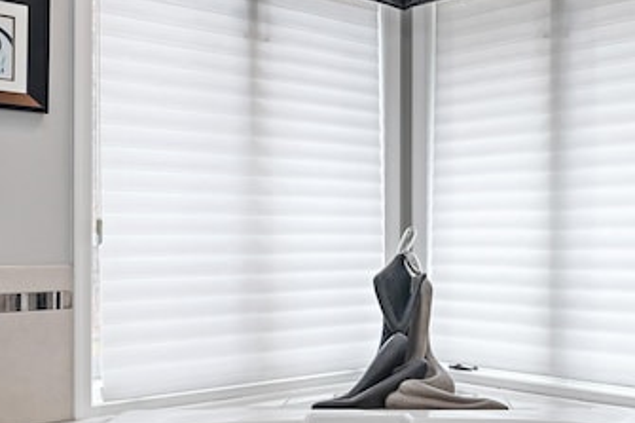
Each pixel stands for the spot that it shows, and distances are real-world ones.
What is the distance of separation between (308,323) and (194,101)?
89 centimetres

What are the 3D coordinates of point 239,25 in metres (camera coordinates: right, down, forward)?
(-0.26, -0.64, 3.17)

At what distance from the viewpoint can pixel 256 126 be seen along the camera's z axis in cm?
320

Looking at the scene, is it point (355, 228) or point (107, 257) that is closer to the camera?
point (107, 257)

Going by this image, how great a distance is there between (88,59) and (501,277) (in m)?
1.58

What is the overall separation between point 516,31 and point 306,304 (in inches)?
49.1

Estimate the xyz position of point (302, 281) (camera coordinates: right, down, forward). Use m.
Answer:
(-0.05, 0.25, 3.29)

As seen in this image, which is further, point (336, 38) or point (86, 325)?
point (336, 38)

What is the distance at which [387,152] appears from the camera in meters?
3.56

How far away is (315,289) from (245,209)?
418 millimetres

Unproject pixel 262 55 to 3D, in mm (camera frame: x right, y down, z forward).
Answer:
(-189, -543, 3228)

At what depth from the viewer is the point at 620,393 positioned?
2.82 metres

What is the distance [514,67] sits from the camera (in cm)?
325

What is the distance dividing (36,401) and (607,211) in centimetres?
185

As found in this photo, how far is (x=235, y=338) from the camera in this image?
3.11 metres

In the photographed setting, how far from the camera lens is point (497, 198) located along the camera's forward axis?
10.7 feet

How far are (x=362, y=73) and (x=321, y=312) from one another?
0.94 meters

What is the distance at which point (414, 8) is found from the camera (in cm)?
358

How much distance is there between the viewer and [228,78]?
3.13 metres

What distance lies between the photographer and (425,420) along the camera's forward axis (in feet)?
8.09

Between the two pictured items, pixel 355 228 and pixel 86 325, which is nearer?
pixel 86 325
